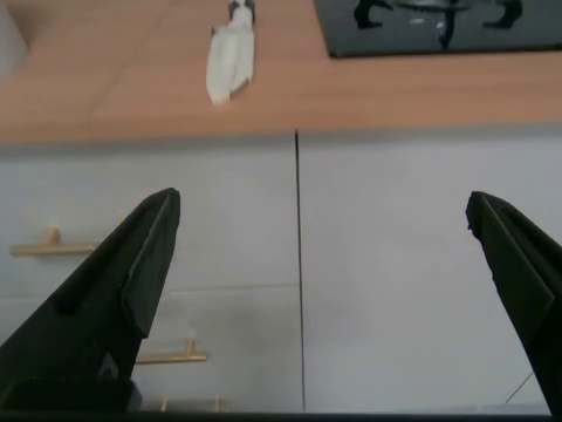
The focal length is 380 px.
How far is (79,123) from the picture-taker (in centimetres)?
30.0

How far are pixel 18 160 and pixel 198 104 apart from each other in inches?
6.37

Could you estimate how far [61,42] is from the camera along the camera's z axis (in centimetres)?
42.1

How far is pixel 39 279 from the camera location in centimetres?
45.3

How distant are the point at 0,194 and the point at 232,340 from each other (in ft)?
1.182

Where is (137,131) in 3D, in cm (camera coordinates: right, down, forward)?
(-11.2, -6.2, 30.4)

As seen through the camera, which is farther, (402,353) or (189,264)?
(402,353)

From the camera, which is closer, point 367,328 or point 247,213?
point 247,213

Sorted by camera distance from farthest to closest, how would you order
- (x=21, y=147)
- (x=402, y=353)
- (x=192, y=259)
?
(x=402, y=353) > (x=192, y=259) > (x=21, y=147)

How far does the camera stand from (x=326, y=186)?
37.2 cm

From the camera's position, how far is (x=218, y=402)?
0.762 m

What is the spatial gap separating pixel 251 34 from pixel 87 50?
17.2 centimetres

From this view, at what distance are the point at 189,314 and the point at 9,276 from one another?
0.690 ft

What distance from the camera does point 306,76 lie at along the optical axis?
345 mm

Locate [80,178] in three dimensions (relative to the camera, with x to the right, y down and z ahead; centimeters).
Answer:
(-18.0, -2.9, 35.0)

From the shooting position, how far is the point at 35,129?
300 millimetres

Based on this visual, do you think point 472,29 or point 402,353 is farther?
point 402,353

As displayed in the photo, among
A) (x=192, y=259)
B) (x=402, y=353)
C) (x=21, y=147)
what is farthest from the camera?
(x=402, y=353)

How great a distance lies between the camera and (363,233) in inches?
16.81

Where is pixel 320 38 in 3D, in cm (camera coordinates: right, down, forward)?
(4.3, -18.7, 41.1)

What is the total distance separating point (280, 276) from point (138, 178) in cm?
20.9

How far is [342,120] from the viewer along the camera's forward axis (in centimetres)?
30.7

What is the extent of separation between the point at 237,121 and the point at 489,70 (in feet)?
0.801
